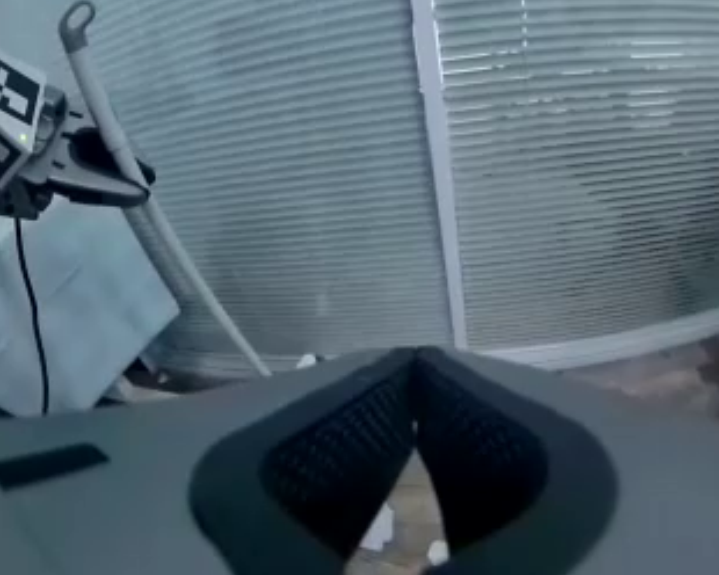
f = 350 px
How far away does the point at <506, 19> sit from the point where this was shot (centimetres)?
Close to 39.2 centimetres.
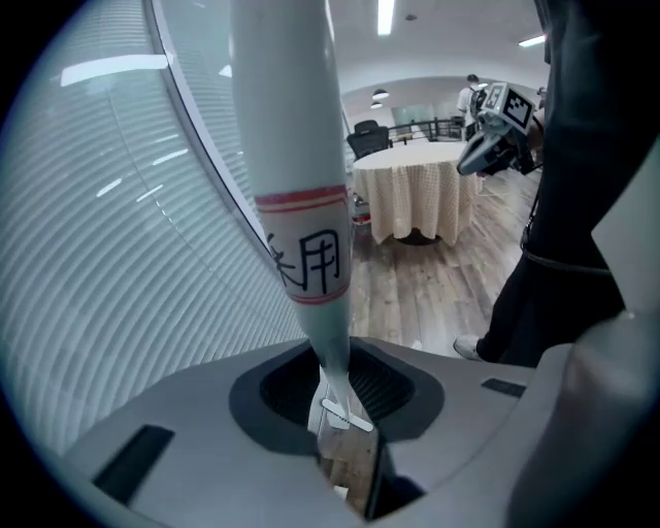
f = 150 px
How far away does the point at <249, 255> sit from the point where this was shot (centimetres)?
Close to 41.2 centimetres.
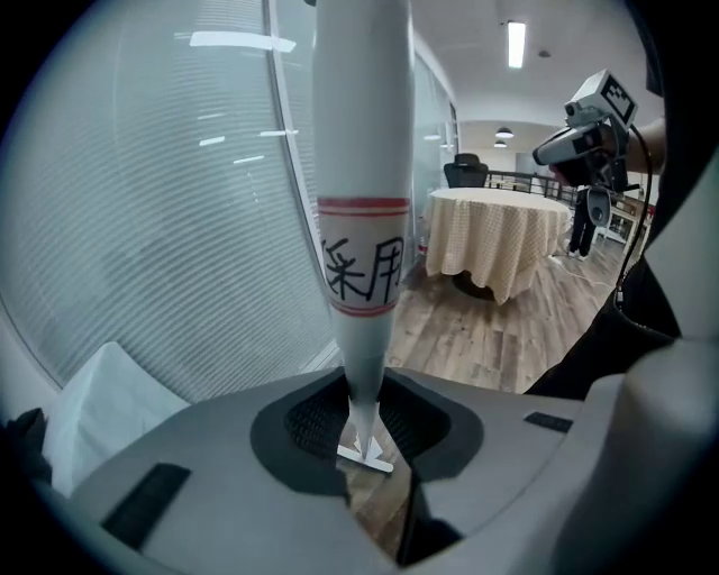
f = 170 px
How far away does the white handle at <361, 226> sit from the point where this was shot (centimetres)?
Close to 4.6 centimetres.
